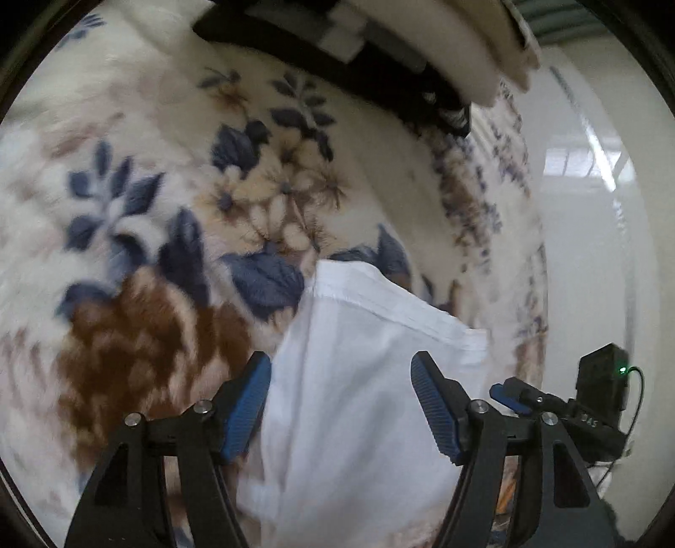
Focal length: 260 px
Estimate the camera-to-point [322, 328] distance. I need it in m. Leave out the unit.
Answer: 0.158
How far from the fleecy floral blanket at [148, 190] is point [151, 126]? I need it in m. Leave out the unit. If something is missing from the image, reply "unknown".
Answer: 0.047
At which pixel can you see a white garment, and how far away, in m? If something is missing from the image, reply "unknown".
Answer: [359, 380], 0.174 metres
